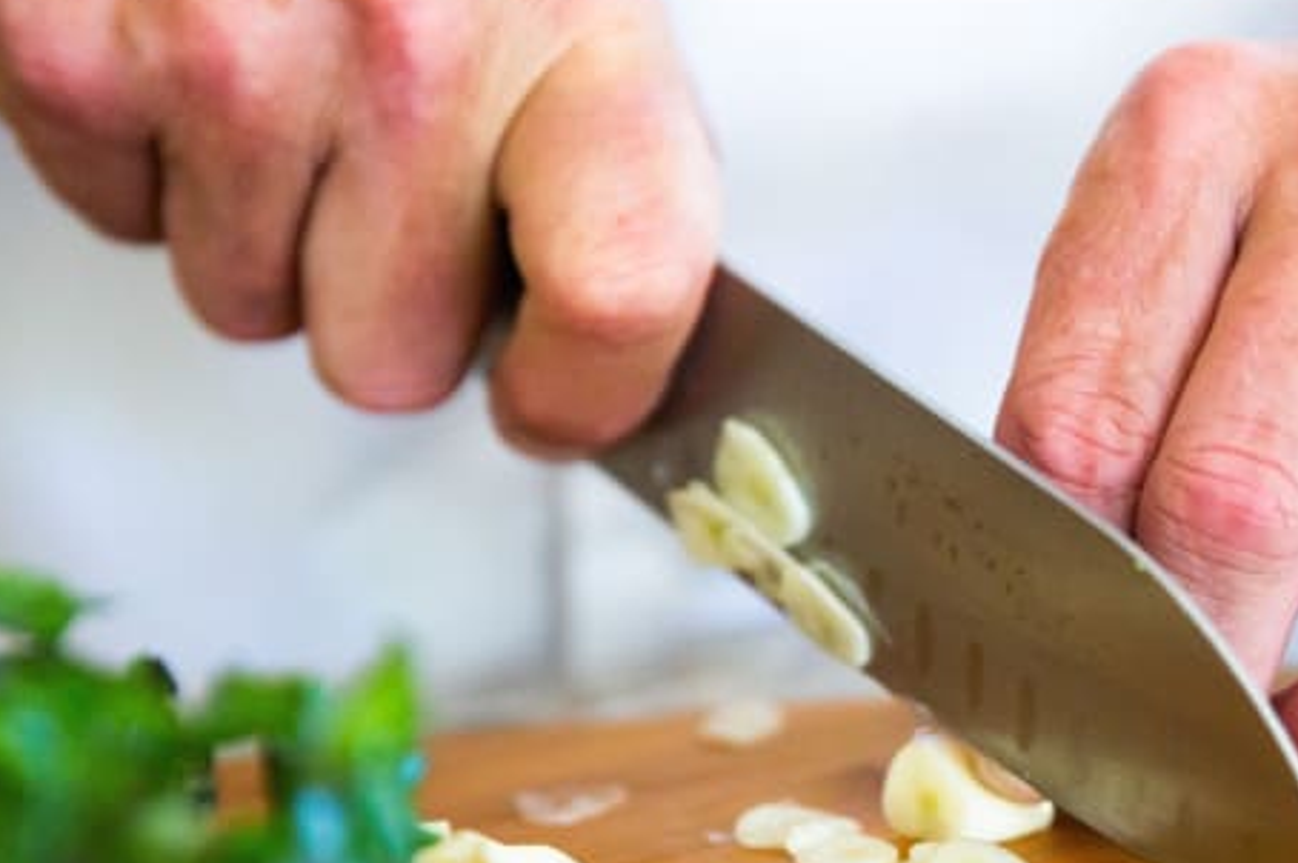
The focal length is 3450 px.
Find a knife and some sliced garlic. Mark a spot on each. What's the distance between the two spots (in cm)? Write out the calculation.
Knife: pixel (1019, 618), depth ~ 52.5 cm
Sliced garlic: pixel (956, 795), depth ~ 54.5 cm
Difference across the image ~ 2.9 cm
Depth difference = 54.5 - 52.5 = 2.0 cm
Total distance = sqrt(difference across the image**2 + depth difference**2) = sqrt(2.9**2 + 2.0**2) = 3.5 cm
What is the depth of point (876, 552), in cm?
54.9
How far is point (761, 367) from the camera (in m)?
0.56
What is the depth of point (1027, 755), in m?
0.54
